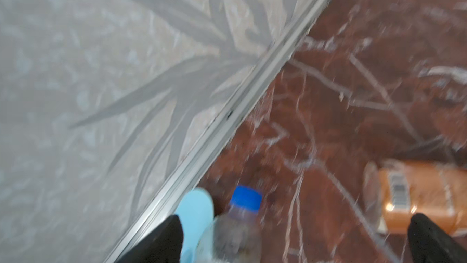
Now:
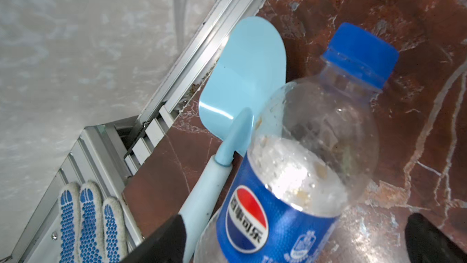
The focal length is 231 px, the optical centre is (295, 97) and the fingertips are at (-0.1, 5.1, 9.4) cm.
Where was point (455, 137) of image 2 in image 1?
[301, 229]
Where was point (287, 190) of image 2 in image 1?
out of view
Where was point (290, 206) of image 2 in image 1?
out of view
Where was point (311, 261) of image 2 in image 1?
out of view
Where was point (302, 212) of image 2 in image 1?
out of view
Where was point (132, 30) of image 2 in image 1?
[99, 214]
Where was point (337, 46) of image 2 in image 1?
[235, 196]
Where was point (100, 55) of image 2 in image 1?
[67, 239]
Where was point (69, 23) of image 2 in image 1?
[60, 217]
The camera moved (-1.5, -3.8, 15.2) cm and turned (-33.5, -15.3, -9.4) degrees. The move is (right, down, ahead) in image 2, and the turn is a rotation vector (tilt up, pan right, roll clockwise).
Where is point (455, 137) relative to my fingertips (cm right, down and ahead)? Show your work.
In image 1: (301, 229)
Lens distortion: small
Without the rotation = (301, 229) rotated by (33.5, 15.3, 9.4) degrees = (352, 88)
Shift in x = 352 - 455 = -103 px
Pixels from centre = 352 - 295 = 57 px
Depth = (focal length · move right - pixels from centre · move ahead) / shift = (231 · (-1.5) - 57 · 15.2) / (-103) = (-346.5 - 866.4) / (-103) = -1212.9 / (-103) = 11.8 cm
Right of the camera = (x - centre x) · depth / focal length = (455 - 295) · 11.8 / 231 = 8.2 cm
Down from the camera = (y - centre y) · depth / focal length = (137 - 97) · 11.8 / 231 = 2.0 cm
From the fingertips = (right, down, depth) - fingertips = (8.2, 2.0, 11.8) - (-0.1, 5.1, 9.4) = (8.3, -3.1, 2.4) cm
Would the fingertips close on that exact spot? no
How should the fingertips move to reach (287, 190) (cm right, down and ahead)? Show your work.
In image 1: out of view, so can't triangulate
Depth ≈ 9.5 cm
Right of the camera ≈ -0.3 cm
Down from the camera ≈ 3.6 cm
From the fingertips = (right, down, depth) - fingertips = (-0.3, 3.6, 9.5) - (-0.1, 5.1, 9.4) = (-0.2, -1.5, 0.1) cm
Would the fingertips close on that exact spot? maybe
